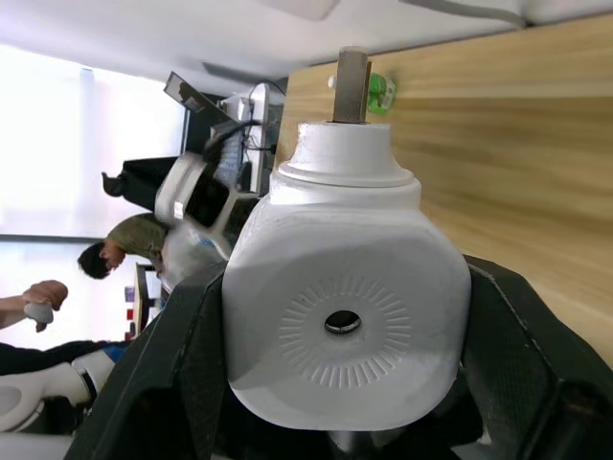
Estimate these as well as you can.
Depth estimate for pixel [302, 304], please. About 82 millimeters.
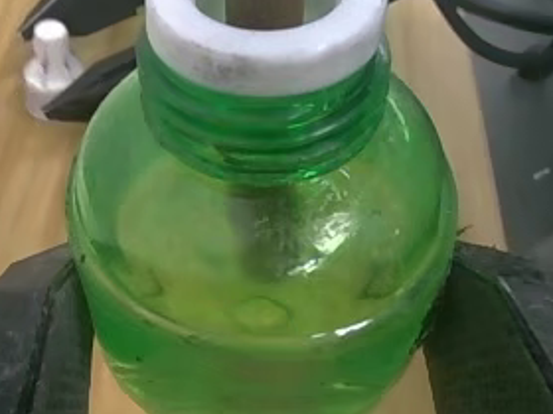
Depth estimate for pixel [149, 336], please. About 82 millimeters.
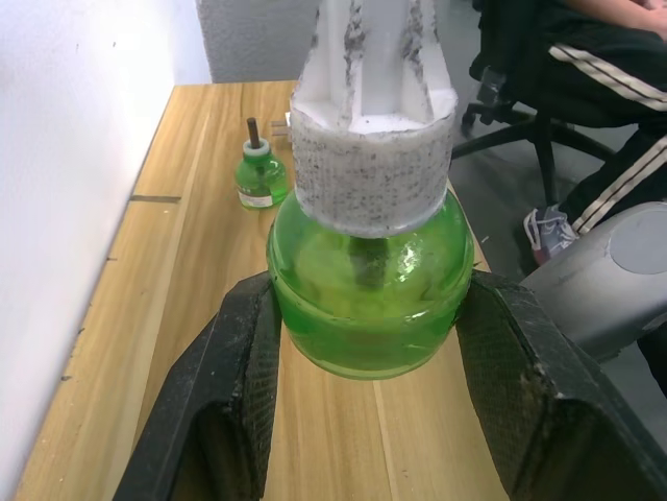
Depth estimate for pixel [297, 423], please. About 224 millimeters.
